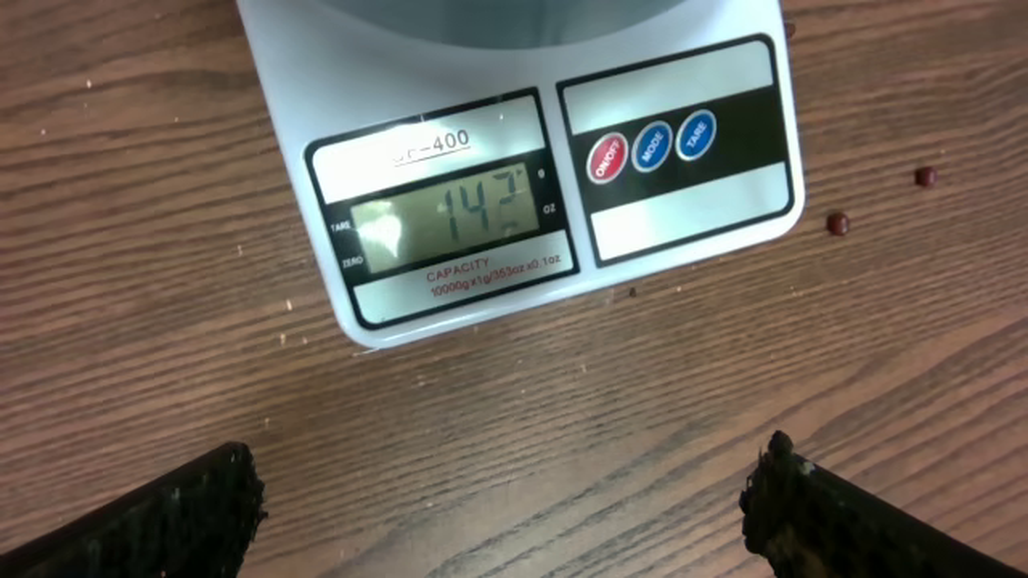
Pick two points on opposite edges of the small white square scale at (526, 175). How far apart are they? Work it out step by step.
Actual size ~ 15.1 cm
Edges: (291, 176), (793, 114)
Apparent size = sqrt((793 - 291)**2 + (176 - 114)**2) = 506 px
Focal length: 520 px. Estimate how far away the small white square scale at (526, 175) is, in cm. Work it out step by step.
Depth = focal length * actual size / apparent size = 520 * 15.1 / 506 = 15.5 cm
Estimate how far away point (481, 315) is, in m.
0.158
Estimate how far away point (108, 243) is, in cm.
15.8
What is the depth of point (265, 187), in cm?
16.2
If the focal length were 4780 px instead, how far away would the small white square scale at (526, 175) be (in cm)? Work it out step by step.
Depth = focal length * actual size / apparent size = 4780 * 15.1 / 506 = 142.6 cm
